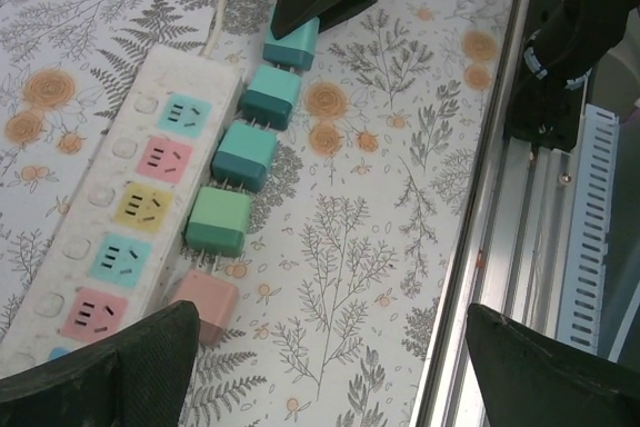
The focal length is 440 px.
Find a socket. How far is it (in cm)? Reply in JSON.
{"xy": [122, 256], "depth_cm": 30.5}
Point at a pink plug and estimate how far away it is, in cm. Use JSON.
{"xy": [213, 295], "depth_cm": 30.9}
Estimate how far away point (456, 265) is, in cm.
37.1
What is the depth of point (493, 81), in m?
0.437
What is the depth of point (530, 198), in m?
0.402
